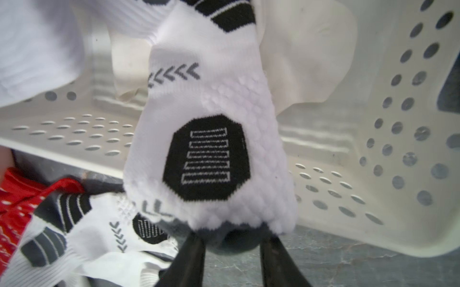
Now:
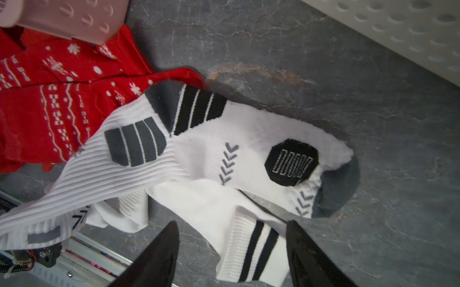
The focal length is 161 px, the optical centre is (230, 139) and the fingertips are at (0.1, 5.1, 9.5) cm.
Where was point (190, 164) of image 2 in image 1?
[86, 249]
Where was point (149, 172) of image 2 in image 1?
[61, 265]
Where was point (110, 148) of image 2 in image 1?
[28, 258]
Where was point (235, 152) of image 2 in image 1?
[118, 227]
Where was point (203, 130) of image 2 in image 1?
[86, 221]
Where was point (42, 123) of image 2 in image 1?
out of view
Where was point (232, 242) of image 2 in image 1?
out of view
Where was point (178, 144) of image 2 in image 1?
[72, 238]
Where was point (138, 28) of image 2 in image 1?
[25, 160]
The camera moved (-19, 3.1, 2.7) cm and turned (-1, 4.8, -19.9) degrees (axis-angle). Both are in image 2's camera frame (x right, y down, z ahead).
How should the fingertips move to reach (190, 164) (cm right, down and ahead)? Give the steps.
Match in image 1: (86, 249)
Lens distortion: small
Without the rotation = (86, 249) rotated by (1, -4.8, 19.9) degrees = (29, 193)
Parallax in x = 29 − 190 = -161 px
Pixels from centre = 29 − 230 = -201 px
Depth = (focal length × move right − pixels from centre × move ahead) ÷ parallax = (161 × (-19) − (-201) × 2.7) ÷ (-161) = (-3059 − (-542.7)) ÷ (-161) = -2516.3 ÷ (-161) = 15.6 cm
Right of the camera ≈ -4.0 cm
Down from the camera ≈ 2.3 cm
Offset = (right, down, depth) − fingertips = (-4.0, 2.3, 15.6) − (0.1, 5.1, 9.5) = (-4.1, -2.8, 6.1) cm
Would the fingertips close on that exact spot? no
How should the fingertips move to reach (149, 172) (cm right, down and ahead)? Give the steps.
Match in image 1: (61, 265)
Lens distortion: small
Without the rotation = (61, 265) rotated by (1, -4.8, 19.9) degrees = (-5, 201)
Parallax in x = -5 − 149 = -154 px
Pixels from centre = -5 − 230 = -235 px
Depth = (focal length × move right − pixels from centre × move ahead) ÷ parallax = (161 × (-19) − (-235) × 2.7) ÷ (-154) = (-3059 − (-634.5)) ÷ (-154) = -2424.5 ÷ (-154) = 15.7 cm
Right of the camera ≈ -7.9 cm
Down from the camera ≈ 3.0 cm
Offset = (right, down, depth) − fingertips = (-7.9, 3.0, 15.7) − (0.1, 5.1, 9.5) = (-8.0, -2.1, 6.2) cm
Would the fingertips close on that exact spot? no
